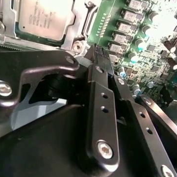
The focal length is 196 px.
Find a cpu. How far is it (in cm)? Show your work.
Pixel: (45, 7)
Edge pixels: (20, 3), (71, 17)
Span in the image = sqrt((71 - 20)^2 + (17 - 3)^2) = 53 px
Actual span ≈ 4.1 cm
Depth = focal length * actual span / span in the image = 196 * 4.1 / 53 = 15.2 cm
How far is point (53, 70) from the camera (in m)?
0.106
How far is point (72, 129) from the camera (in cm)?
8.1
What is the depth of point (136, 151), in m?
0.084
